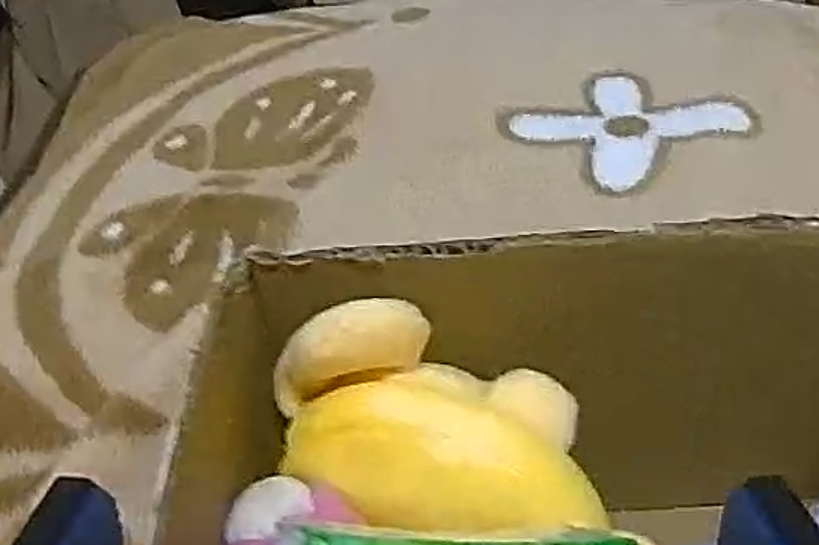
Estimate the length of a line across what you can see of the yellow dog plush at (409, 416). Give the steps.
Real span ~ 6.2 cm
Edge pixels: (285, 416), (575, 416)
Span in the image = 575 - 285 = 290 px
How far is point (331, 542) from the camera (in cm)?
12.3
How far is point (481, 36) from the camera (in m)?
0.50
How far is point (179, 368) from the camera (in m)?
0.33
